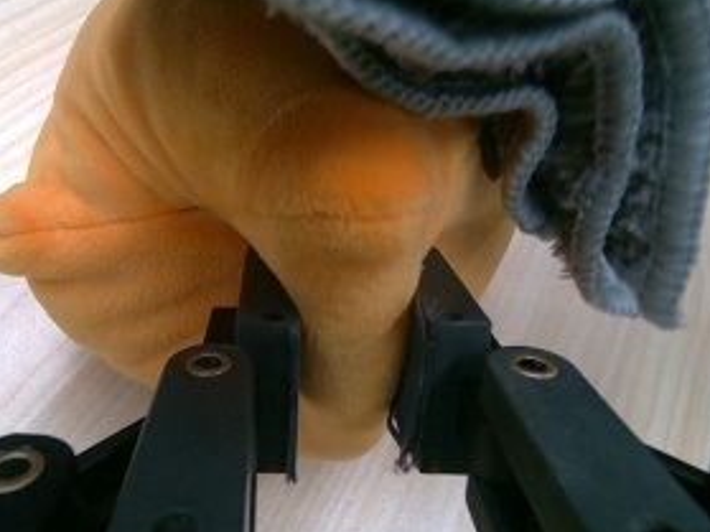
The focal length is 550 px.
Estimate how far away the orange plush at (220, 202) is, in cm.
9.7
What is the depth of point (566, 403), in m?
0.064
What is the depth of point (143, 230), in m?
0.103
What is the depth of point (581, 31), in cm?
7.3
